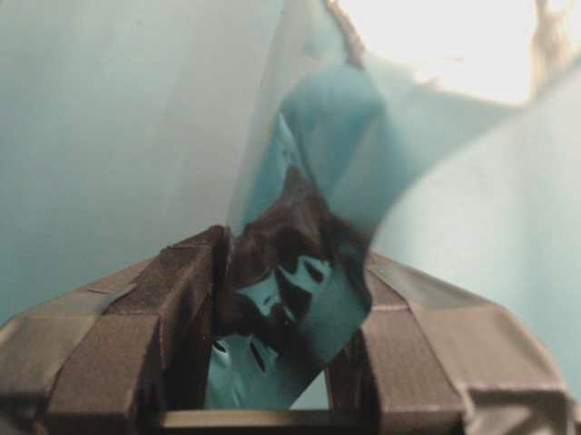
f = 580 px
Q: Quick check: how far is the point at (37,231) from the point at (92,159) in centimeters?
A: roughly 3.2 centimeters
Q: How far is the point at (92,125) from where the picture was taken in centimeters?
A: 20.8 centimeters or so.
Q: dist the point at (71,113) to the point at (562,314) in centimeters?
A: Roughly 18.8 centimeters in a straight line.
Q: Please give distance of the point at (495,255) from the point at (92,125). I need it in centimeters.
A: approx 15.3 centimeters
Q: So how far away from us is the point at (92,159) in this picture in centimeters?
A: I'd say 20.1 centimeters.
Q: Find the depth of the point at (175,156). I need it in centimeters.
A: The depth is 20.6 centimeters.
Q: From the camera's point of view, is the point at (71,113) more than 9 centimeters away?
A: yes
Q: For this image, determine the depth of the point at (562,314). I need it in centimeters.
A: Depth: 20.0 centimeters.
